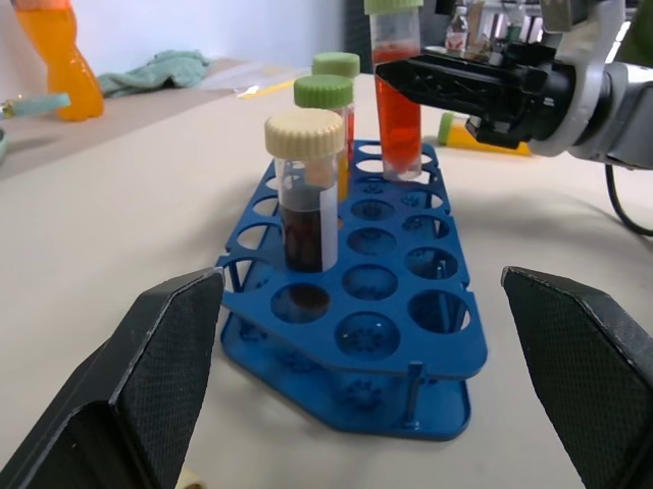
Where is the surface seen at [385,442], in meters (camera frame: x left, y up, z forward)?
(-0.025, -0.084, 0.172)

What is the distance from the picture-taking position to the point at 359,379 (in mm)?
196

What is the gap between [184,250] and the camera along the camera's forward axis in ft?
0.957

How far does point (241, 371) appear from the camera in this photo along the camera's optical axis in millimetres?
205

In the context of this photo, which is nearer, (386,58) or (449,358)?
(449,358)

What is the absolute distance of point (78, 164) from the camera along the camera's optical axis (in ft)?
1.387

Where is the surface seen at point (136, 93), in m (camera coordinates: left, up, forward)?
(0.311, 0.252, 0.654)

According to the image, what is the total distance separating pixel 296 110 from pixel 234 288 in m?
0.098

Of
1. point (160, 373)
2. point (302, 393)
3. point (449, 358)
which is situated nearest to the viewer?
point (160, 373)

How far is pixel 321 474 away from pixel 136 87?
666 millimetres

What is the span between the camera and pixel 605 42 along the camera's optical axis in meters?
0.232

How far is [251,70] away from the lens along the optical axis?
75.7 cm

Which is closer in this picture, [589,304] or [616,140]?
[589,304]

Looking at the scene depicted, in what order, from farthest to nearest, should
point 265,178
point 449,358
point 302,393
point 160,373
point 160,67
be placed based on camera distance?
1. point 160,67
2. point 265,178
3. point 302,393
4. point 449,358
5. point 160,373

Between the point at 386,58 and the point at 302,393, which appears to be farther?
the point at 386,58

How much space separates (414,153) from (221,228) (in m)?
0.156

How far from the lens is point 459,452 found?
167mm

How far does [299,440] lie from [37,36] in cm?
57.5

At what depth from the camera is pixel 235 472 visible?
163 mm

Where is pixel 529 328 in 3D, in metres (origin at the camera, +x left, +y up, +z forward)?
(-0.045, -0.018, 0.089)

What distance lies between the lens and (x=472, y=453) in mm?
167

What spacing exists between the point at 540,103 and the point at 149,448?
268 millimetres

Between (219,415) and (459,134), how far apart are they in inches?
15.02
